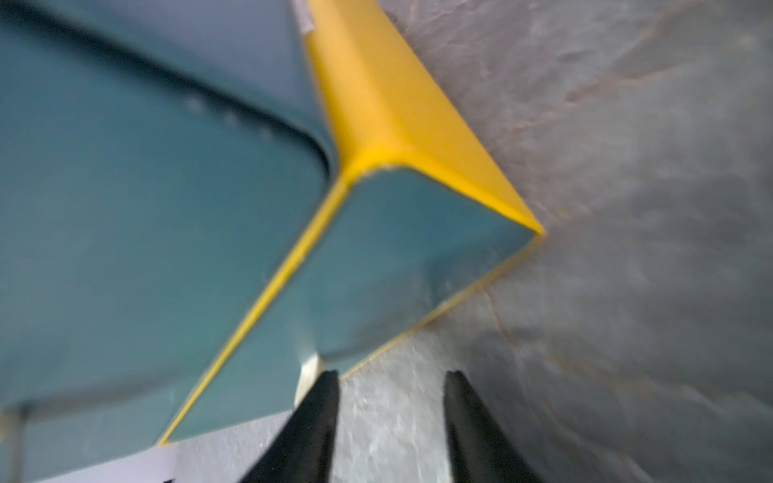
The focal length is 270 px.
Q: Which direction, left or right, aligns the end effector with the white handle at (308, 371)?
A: left
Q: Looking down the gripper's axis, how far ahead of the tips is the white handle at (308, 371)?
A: 8 mm
